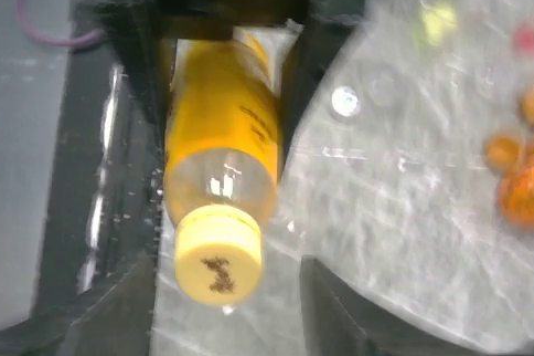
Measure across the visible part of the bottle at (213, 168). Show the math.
Actual span ≈ 4.8 cm
Edge pixels: (166, 166), (279, 173)
Span in the image = √((279 - 166)² + (173 - 166)²) = 113 px
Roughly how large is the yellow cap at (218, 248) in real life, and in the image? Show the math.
Actual span ≈ 3.5 cm
Edge pixels: (218, 205), (218, 304)
Span in the image = 304 - 205 = 99 px
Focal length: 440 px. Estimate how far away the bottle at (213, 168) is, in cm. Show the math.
Distance from the camera = focal length · actual span / span in the image = 440 · 4.8 / 113 = 18.7 cm
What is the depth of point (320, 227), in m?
0.456
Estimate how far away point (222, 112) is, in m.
0.191
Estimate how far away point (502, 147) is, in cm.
48.3
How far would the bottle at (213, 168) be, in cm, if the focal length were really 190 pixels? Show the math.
Distance from the camera = focal length · actual span / span in the image = 190 · 4.8 / 113 = 8.1 cm
